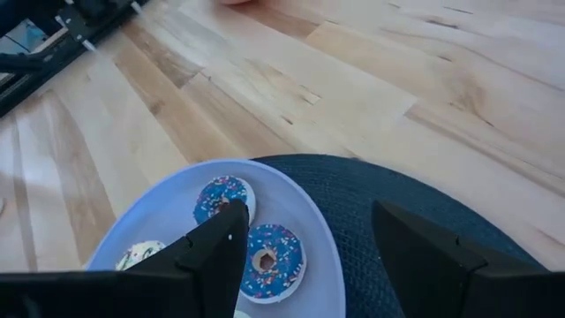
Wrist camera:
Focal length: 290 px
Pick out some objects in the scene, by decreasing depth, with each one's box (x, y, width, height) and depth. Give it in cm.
- blue frosted donut: [193, 176, 62, 49], 21.4 cm
- dark round placemat: [255, 155, 286, 163], 20.5 cm
- blue frosted donut: [240, 224, 66, 80], 17.4 cm

